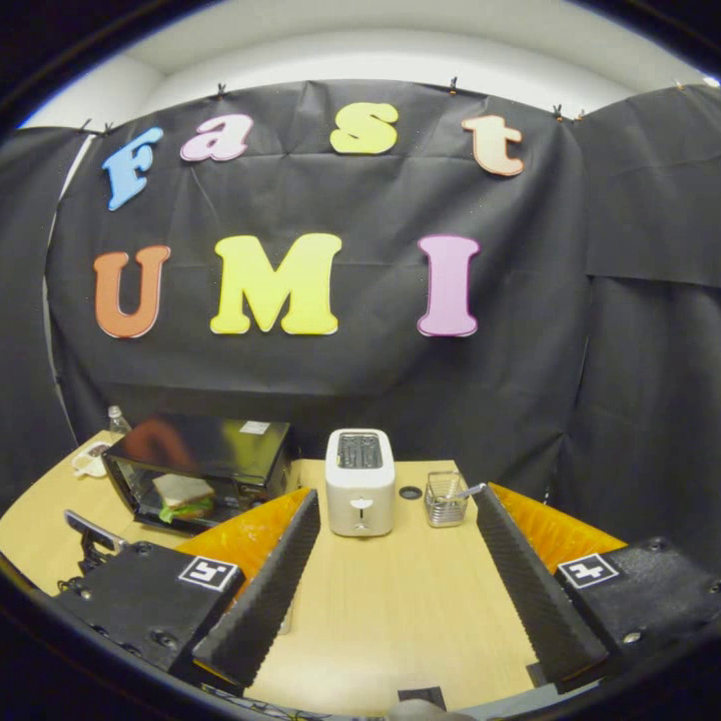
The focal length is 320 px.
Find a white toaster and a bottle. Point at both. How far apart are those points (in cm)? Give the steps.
White toaster: pixel (357, 454), depth: about 57.5 cm
Bottle: pixel (113, 412), depth: about 52.9 cm
Difference in the image plane: about 57.3 cm
Depth difference = 57.5 - 52.9 = 4.6 cm
Total distance = sqrt(difference in the image plane^2 + depth difference^2) = sqrt(57.3^2 + 4.6^2) = 57.5 cm
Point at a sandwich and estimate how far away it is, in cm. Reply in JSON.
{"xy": [184, 492], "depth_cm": 47.6}
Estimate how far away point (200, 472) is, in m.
0.42
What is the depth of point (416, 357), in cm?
85.4
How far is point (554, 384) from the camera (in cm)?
89.4
